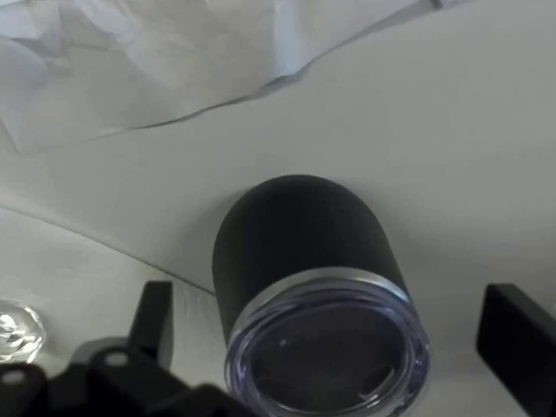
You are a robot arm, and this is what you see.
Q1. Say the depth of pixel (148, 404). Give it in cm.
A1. 9.2 cm.

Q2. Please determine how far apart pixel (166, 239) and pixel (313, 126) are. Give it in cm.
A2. 10.5 cm.

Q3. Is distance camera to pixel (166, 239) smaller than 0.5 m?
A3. Yes.

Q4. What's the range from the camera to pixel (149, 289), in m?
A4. 0.145 m.

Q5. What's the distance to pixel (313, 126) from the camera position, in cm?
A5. 31.1 cm.

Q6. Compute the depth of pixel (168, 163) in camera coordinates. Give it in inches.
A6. 12.2 in.

